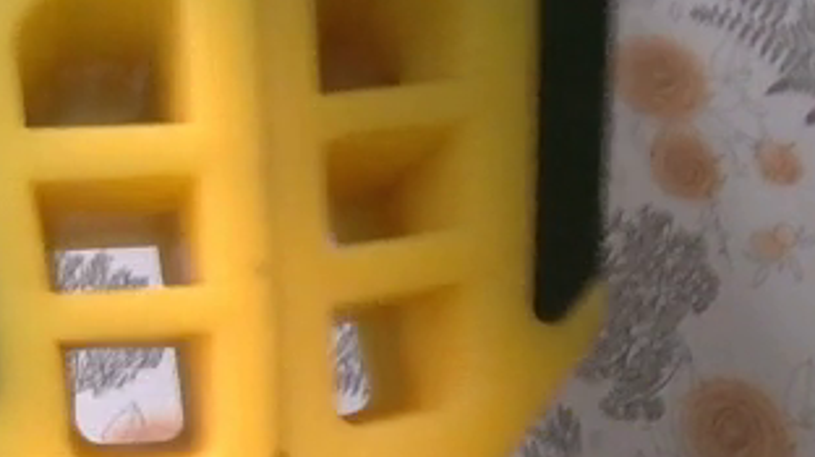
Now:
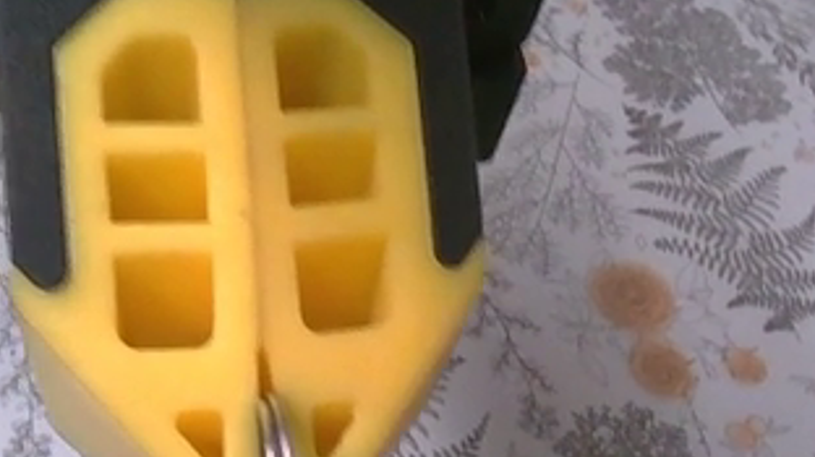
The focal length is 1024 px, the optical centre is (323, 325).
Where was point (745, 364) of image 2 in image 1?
[780, 161]
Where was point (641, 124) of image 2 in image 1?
out of view
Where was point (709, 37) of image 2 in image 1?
out of view
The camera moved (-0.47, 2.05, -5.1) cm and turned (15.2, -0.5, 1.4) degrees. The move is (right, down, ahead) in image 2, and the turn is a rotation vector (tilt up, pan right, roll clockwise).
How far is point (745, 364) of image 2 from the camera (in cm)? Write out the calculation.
Same point in image 1: (780, 161)
Lens distortion: small
Without the rotation = (780, 161) rotated by (-15.2, 0.5, -1.4) degrees = (786, 423)
Shift in y = 423 - 364 = 59 px
Pixels from centre = 423 - 325 = 98 px
Depth = (focal length * move down - pixels from centre * move ahead) / shift = (1024 * 2.05 - 98 * (-5.1)) / 59 = (2099.2 - (-499.8)) / 59 = 2599 / 59 = 44.1 cm
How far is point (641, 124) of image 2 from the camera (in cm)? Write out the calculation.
Same point in image 1: out of view, so can't triangulate
Depth by eye ~ 54.5 cm
